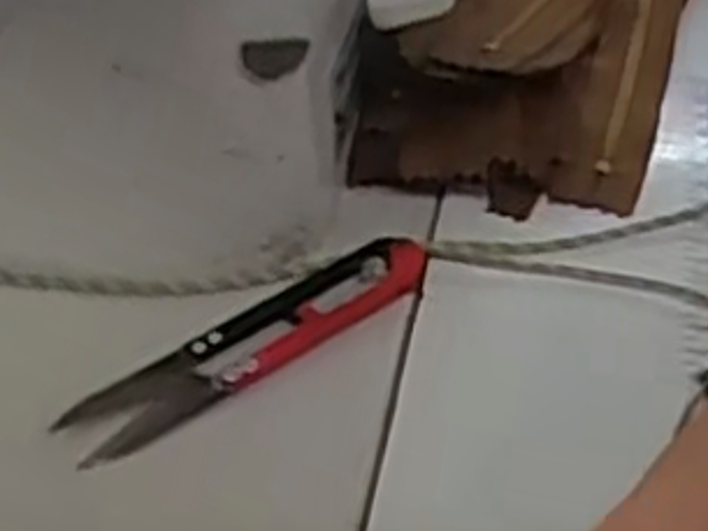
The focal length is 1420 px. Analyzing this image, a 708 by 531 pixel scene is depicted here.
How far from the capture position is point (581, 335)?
39.0cm

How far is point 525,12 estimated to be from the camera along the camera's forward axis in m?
0.473

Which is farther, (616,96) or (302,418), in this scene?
(616,96)

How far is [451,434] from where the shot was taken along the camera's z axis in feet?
1.383

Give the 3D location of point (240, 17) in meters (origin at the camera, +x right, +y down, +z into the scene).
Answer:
(-0.027, -0.060, 0.350)

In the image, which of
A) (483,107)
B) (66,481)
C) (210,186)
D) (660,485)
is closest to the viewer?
(660,485)

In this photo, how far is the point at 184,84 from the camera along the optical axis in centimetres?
35.9

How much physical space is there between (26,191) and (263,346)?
0.074m

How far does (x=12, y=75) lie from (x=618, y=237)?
0.554ft

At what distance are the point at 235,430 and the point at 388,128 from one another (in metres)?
0.122

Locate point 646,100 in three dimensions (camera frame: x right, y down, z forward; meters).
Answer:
(0.098, -0.056, 0.469)

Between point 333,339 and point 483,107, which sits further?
point 483,107

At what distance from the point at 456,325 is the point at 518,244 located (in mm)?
30

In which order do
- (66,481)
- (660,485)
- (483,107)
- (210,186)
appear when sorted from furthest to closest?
1. (483,107)
2. (210,186)
3. (66,481)
4. (660,485)

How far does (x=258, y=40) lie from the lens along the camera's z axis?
35.5 cm

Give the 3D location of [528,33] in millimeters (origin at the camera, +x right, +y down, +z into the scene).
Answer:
(57, -76, 457)

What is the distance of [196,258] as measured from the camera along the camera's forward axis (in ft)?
1.291

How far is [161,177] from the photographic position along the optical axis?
1.244ft

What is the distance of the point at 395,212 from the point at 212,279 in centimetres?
6.2

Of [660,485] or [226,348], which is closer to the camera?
[660,485]

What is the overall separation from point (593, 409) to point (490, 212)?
0.066 m

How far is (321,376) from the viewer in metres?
0.363

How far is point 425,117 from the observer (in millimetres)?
431
